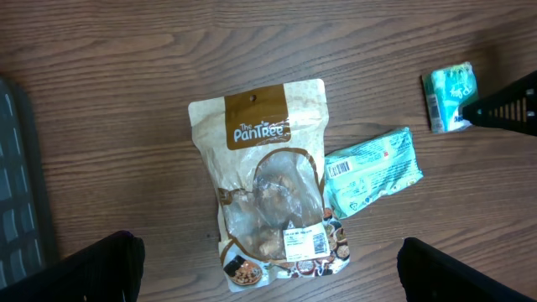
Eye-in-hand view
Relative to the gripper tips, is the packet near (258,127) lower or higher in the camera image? Higher
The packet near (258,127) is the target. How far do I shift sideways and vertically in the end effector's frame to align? Left 12 millimetres; down 32 millimetres
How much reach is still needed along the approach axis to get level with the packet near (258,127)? 201 millimetres
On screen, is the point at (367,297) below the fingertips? Yes
